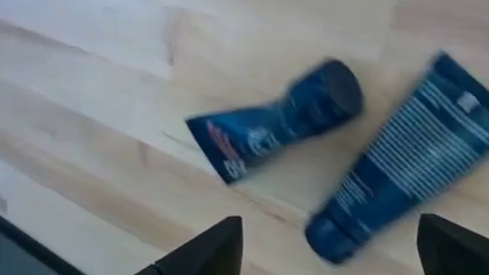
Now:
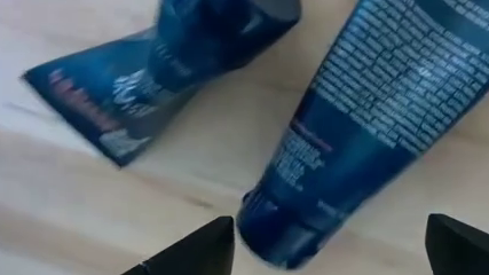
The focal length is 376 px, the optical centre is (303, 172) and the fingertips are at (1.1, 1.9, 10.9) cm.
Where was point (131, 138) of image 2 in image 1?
[244, 166]
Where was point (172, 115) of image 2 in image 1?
[274, 156]
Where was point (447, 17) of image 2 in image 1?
[451, 124]
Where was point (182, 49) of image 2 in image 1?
[294, 123]
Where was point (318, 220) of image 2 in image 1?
[358, 234]
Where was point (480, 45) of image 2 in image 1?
[468, 142]
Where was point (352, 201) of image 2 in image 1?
[379, 224]
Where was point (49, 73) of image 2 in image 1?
[206, 122]
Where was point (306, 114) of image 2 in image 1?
[359, 168]
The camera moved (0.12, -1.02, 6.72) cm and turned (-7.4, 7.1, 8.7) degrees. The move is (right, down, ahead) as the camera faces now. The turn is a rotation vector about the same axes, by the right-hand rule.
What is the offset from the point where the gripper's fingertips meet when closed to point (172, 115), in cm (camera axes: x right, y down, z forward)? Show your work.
Match in image 1: (274, 156)
Lens distortion: small
Corrected for the turn = (274, 156) rotated by (7.4, -7.1, -8.7) degrees = (220, 115)
Shift in x = 220 - 172 = 48 px
Pixels from centre = 220 - 303 = -83 px
Depth = (focal length * move right - pixels from centre * move ahead) / shift = (376 * 0.12 - (-83) * 6.72) / 48 = (45.12 - (-557.76)) / 48 = 602.88 / 48 = 12.6 cm
Right of the camera = (x - centre x) * depth / focal length = (172 - 303) * 12.6 / 376 = -4.4 cm
Down from the camera = (y - centre y) * depth / focal length = (115 - 172) * 12.6 / 376 = -1.9 cm
From the fingertips = (right, down, depth) - fingertips = (-4.4, -1.9, 12.6) - (1.1, 1.9, 10.9) = (-5.5, -3.8, 1.7) cm
Would the fingertips close on that exact spot? no
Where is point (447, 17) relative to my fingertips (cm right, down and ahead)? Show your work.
Match in image 1: (451, 124)
Lens distortion: small
Corrected for the turn = (451, 124) rotated by (7.4, -7.1, -8.7) degrees = (391, 58)
Shift in x = 391 - 447 = -56 px
Pixels from centre = 391 - 303 = 88 px
Depth = (focal length * move right - pixels from centre * move ahead) / shift = (376 * 0.12 - 88 * 6.72) / (-56) = (45.12 - 591.36) / (-56) = -546.24 / (-56) = 9.8 cm
Right of the camera = (x - centre x) * depth / focal length = (447 - 303) * 9.8 / 376 = 3.8 cm
Down from the camera = (y - centre y) * depth / focal length = (17 - 172) * 9.8 / 376 = -4.0 cm
From the fingertips = (right, down, depth) - fingertips = (3.8, -4.0, 9.8) - (1.1, 1.9, 10.9) = (2.7, -5.9, -1.1) cm
Would the fingertips close on that exact spot? no
